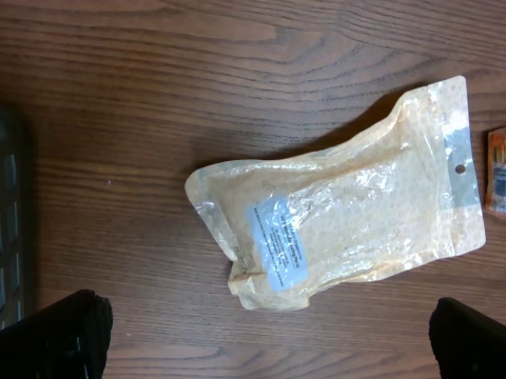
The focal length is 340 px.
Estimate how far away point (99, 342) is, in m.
0.10
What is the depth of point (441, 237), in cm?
30.2
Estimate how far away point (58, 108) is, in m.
0.26
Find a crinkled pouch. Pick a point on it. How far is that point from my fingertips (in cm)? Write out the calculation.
Where the fingertips would meet: at (263, 311), depth: about 9.5 cm
Crinkled pouch: at (348, 212), depth: about 26.8 cm
Forward = object depth - fingertip depth = 26.8 - 9.5 = 17.3 cm
Right of the fingertips: about 6.5 cm
Down from the fingertips: about -1.7 cm
Total distance = sqrt(forward^2 + right^2 + down^2) = sqrt(17.3^2 + 6.5^2 + (-1.7)^2) = 18.6 cm
